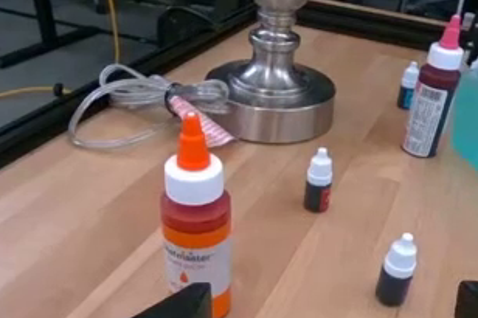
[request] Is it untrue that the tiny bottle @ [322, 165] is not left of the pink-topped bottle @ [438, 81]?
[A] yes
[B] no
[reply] [A]
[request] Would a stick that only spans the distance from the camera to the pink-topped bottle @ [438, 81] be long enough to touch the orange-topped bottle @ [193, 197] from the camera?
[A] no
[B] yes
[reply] [B]
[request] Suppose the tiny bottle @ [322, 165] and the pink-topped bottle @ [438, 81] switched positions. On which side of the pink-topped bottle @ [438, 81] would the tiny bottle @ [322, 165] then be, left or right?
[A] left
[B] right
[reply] [B]
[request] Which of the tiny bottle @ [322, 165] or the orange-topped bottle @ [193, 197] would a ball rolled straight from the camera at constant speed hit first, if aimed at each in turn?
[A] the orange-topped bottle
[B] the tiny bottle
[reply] [A]
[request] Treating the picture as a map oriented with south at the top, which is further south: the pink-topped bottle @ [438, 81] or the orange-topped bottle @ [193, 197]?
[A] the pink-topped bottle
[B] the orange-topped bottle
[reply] [A]
